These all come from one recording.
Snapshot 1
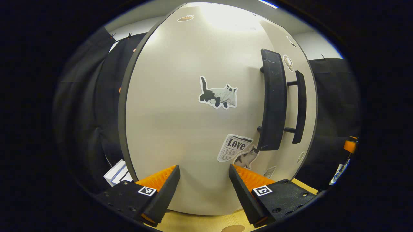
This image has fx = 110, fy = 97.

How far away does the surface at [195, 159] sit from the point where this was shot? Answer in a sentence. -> The surface at [195, 159] is at a depth of 14.3 cm.
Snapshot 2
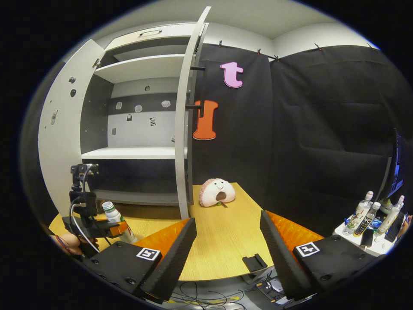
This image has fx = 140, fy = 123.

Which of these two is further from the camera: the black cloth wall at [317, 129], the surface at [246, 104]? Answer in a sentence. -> Seen from the camera, of the black cloth wall at [317, 129] and the surface at [246, 104] the further one is the surface at [246, 104].
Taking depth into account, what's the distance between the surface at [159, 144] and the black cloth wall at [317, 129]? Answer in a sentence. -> Going straight from the surface at [159, 144] to the black cloth wall at [317, 129] covers 103.6 cm.
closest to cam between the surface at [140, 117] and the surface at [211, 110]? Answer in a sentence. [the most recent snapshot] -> Checking the surface at [140, 117] against the surface at [211, 110], the one with less depth is the surface at [140, 117].
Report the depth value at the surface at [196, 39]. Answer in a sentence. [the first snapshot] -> The camera sees the surface at [196, 39] at a depth of 12.9 cm.
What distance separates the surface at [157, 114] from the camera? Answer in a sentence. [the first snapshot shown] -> Seen from the camera, the surface at [157, 114] lies at a depth of 13.9 cm.
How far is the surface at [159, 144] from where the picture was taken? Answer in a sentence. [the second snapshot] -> From the look of it, the surface at [159, 144] is 74.2 cm from the camera.
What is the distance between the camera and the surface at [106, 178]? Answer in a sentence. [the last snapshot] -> Relative to the camera, the surface at [106, 178] sits at a depth of 71.1 cm.
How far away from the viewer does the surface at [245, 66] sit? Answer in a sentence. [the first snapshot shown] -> The range from the camera to the surface at [245, 66] is 13.3 cm.
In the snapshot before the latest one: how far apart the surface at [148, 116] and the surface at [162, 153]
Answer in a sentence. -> distance from the surface at [148, 116] to the surface at [162, 153] is roughly 7.1 cm
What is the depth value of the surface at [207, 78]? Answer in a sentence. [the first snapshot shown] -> The surface at [207, 78] is at a depth of 13.5 cm.
